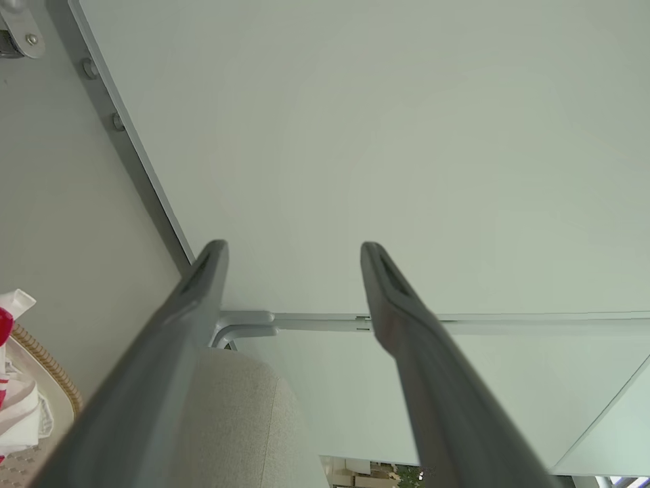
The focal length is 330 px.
what is distance of the surface at (x=421, y=133) to the camera
[cm] Just the number.
Answer:
56.6
what is distance of the surface at (x=31, y=459) to the camera
[cm] Just the number.
Answer:
34.4
what is distance of the surface at (x=172, y=182) to the camera
[cm] Just the number.
Answer:
65.2
what is distance of the surface at (x=628, y=459) to the camera
[cm] Just the number.
Answer:
131.8
what is distance of the surface at (x=533, y=242) to the camera
[cm] Just the number.
Answer:
69.5
what is distance of the surface at (x=393, y=66) to the camera
[cm] Just the number.
Answer:
50.0
Guess how far the surface at (x=13, y=407) is from the lens. [cm] Just the number.
Answer:
30.8
